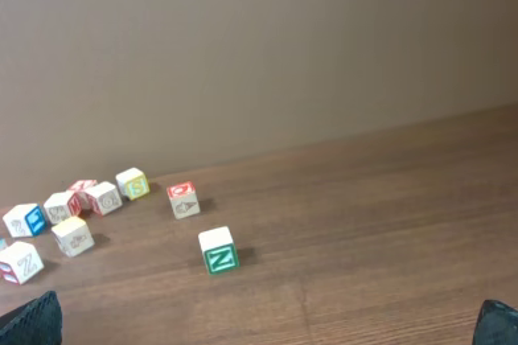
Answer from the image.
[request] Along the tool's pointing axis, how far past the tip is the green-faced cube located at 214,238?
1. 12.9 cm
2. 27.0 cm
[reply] 2. 27.0 cm
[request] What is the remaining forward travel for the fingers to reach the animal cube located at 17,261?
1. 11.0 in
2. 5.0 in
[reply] 1. 11.0 in
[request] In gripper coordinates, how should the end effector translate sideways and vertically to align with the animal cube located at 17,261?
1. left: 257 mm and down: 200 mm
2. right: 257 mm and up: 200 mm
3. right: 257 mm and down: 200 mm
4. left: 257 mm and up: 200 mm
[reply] 1. left: 257 mm and down: 200 mm
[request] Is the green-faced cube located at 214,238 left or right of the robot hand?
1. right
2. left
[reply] 2. left
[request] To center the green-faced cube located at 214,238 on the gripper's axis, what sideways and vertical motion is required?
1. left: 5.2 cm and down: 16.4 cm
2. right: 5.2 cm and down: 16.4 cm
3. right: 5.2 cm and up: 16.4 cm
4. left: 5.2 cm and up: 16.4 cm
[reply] 1. left: 5.2 cm and down: 16.4 cm
